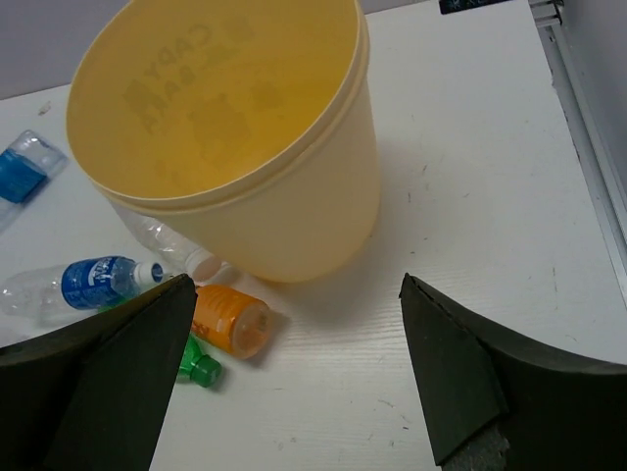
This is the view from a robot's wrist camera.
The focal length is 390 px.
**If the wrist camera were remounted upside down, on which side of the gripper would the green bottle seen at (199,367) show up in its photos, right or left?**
right

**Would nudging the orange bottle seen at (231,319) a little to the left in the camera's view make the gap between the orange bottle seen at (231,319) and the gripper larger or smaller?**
larger

